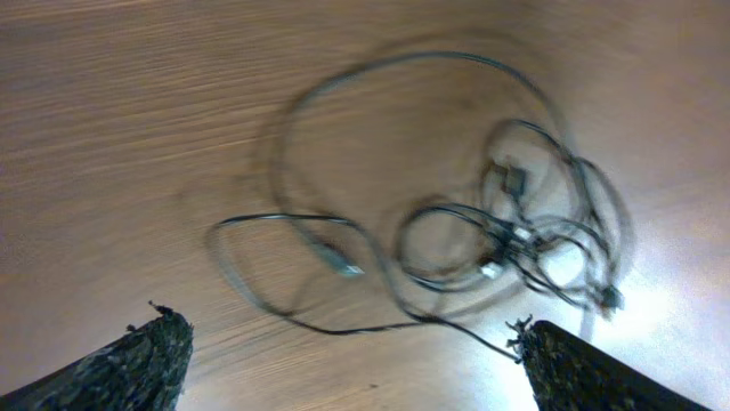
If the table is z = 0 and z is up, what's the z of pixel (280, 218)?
0 mm
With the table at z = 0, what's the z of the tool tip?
201 mm
